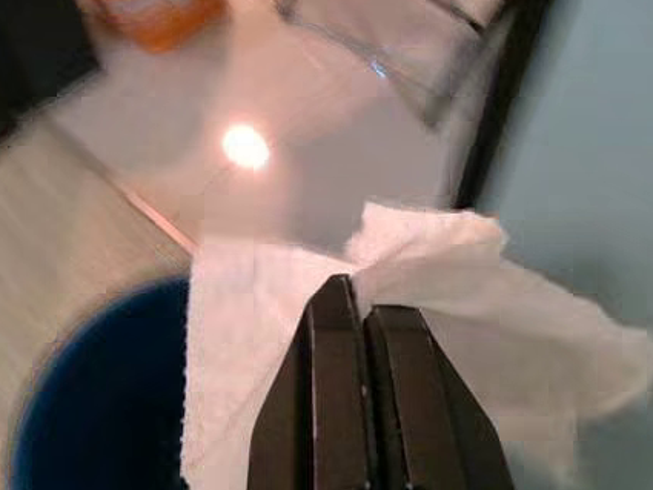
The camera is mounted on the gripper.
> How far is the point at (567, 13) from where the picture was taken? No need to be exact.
The point at (567, 13) lies at roughly 22 centimeters from the camera.
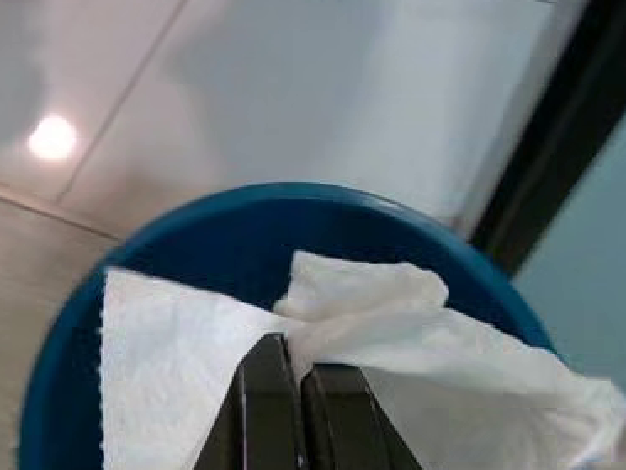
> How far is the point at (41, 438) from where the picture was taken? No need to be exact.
The point at (41, 438) lies at roughly 32 centimeters from the camera.
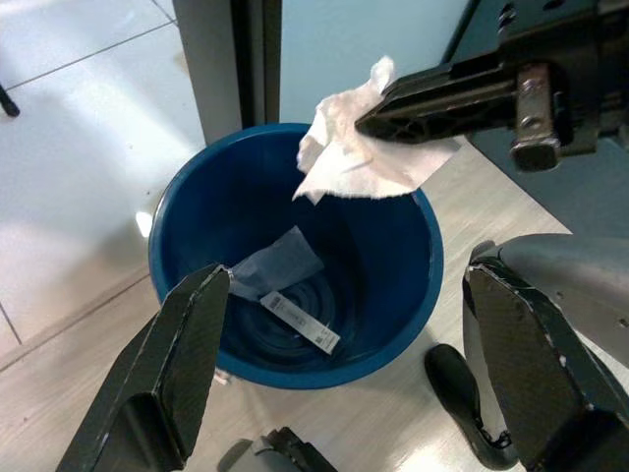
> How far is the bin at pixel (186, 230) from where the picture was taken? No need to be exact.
The bin at pixel (186, 230) lies at roughly 43 centimeters from the camera.
